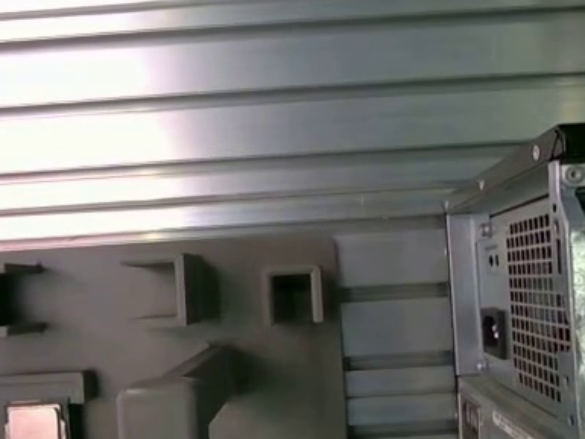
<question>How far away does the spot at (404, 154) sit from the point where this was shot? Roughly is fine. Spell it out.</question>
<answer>fourteen inches</answer>
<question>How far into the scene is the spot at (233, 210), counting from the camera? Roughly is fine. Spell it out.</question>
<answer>fourteen inches</answer>
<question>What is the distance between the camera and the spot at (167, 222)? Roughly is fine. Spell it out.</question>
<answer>fourteen inches</answer>
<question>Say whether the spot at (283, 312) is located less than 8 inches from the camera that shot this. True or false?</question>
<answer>false</answer>
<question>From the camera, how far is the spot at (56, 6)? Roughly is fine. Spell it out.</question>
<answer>fifteen inches</answer>
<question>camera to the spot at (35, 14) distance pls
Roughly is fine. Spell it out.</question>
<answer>fifteen inches</answer>
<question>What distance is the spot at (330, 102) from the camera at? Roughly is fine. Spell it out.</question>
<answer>fourteen inches</answer>
